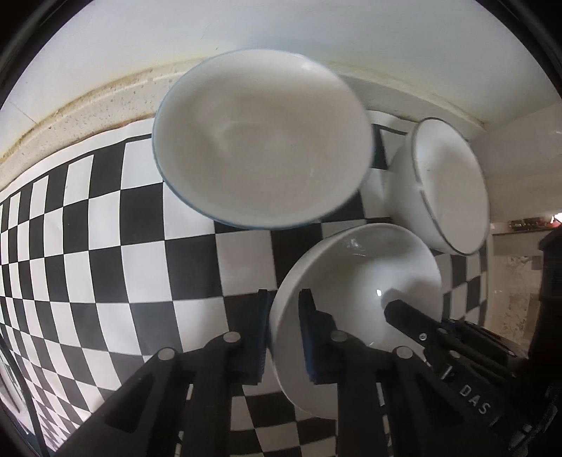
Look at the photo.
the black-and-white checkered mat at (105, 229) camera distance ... 5.9 in
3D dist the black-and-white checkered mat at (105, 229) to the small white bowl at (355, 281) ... 8.8 in
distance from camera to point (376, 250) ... 5.7 in
